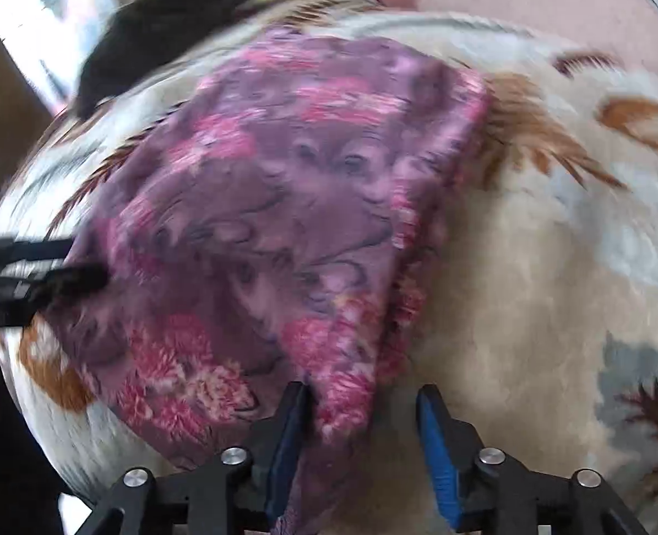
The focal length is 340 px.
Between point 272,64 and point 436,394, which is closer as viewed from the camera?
point 436,394

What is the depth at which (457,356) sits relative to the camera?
0.129 metres

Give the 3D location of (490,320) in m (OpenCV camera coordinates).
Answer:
(0.069, 0.022, 0.133)

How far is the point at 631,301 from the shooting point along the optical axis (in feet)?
0.379

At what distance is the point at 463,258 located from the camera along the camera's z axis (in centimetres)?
15.0

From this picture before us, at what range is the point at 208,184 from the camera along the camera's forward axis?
15.2 centimetres

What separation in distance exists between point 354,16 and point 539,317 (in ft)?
1.273

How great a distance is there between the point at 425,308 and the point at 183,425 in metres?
0.112

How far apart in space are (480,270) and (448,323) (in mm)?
31

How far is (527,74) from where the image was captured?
0.725 ft

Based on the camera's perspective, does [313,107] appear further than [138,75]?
No

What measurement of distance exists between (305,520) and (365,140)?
0.529 feet

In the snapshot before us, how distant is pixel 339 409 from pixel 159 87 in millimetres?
400

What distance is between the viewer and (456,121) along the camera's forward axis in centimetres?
16.9

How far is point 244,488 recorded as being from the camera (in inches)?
2.54

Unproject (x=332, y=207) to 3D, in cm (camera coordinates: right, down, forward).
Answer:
(0.1, -2.4, 13.8)

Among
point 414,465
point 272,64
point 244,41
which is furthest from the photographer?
point 244,41

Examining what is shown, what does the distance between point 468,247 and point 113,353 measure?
0.565ft

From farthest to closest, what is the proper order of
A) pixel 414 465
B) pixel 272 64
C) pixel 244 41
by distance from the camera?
pixel 244 41, pixel 272 64, pixel 414 465

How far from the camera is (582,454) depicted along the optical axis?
0.090 metres

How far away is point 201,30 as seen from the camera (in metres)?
0.431

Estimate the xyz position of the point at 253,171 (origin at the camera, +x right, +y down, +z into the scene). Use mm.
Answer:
(-36, -46, 154)

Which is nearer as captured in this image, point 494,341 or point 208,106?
point 494,341
